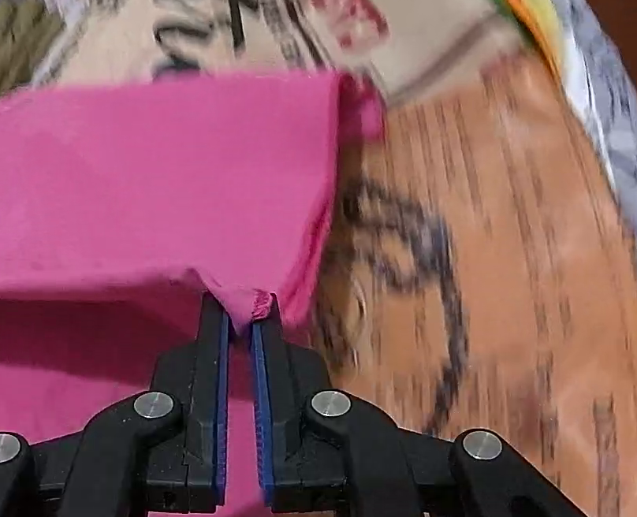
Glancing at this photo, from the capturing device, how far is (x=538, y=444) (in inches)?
6.74

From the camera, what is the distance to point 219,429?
3.10 inches

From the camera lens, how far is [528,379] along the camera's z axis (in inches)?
7.34

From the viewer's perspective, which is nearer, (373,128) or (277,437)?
(277,437)

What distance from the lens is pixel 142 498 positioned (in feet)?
0.212

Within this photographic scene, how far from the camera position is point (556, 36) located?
1.020 ft

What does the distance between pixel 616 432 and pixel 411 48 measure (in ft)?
0.805

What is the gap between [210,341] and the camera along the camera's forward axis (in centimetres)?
9.9

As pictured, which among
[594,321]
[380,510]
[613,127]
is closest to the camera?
[380,510]

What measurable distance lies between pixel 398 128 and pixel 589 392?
0.180 metres

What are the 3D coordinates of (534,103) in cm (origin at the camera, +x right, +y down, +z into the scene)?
(12.2, -8.0, 24.1)

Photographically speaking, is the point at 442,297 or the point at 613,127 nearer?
the point at 442,297

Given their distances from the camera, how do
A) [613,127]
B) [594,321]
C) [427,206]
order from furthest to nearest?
[613,127], [427,206], [594,321]

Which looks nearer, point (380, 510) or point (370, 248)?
point (380, 510)

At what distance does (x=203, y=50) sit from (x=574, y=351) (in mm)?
282

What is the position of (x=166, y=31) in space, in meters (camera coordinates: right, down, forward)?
(-0.103, -0.159, 0.302)

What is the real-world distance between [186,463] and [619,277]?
0.199 metres

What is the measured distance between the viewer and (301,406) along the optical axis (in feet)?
0.277

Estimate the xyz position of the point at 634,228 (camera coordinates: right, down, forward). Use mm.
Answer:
(192, -10, 249)

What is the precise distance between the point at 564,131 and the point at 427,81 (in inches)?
3.55

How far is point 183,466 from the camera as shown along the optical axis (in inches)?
2.76

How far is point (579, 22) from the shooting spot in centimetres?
32.6
